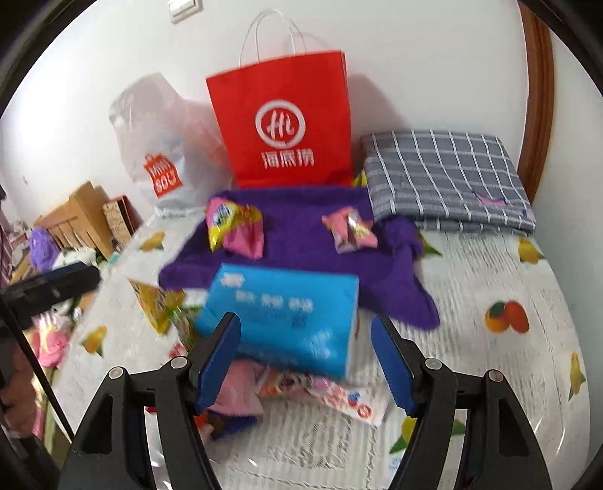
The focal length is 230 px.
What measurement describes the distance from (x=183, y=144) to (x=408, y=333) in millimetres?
464

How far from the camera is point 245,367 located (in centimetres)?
20.7

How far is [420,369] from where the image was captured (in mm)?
67

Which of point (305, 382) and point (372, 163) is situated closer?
point (305, 382)

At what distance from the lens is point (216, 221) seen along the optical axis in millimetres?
333

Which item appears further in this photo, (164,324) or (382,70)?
(382,70)

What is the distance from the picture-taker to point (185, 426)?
43 mm

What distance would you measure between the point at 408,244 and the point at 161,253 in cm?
42.8

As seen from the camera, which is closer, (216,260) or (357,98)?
(216,260)

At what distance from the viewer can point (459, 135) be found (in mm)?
365

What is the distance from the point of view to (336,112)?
0.310 metres

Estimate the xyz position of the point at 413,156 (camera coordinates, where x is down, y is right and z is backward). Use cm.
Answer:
(-19.3, 20.7, -38.4)

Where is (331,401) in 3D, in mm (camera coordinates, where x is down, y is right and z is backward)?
(137, 24, -187)

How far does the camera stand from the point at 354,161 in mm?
435

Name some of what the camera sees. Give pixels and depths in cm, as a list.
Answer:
- folded grey checked cloth (449,177): 34.4 cm
- white MINISO bag (162,151): 34.6 cm
- blue box (283,317): 20.1 cm
- purple towel (302,234): 36.4 cm
- small pink packet (351,228): 28.8 cm
- pink-yellow packet (236,226): 33.4 cm

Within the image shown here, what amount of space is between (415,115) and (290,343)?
1.601 ft

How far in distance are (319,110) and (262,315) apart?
307 millimetres

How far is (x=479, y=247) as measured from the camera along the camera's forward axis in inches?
11.71
